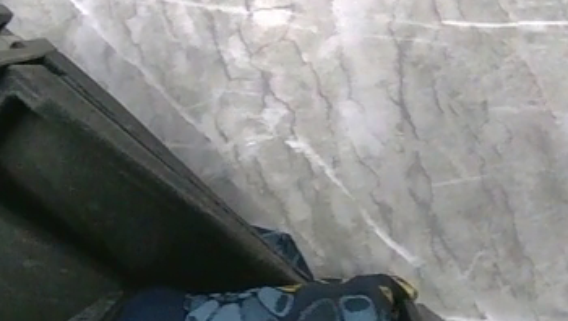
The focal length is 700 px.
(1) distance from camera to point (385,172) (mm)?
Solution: 177 mm
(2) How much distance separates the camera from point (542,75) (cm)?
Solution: 17.5 cm
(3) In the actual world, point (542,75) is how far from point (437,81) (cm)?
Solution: 2.6 cm
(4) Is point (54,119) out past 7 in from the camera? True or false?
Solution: false
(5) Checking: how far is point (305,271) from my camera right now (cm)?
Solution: 16.6 cm
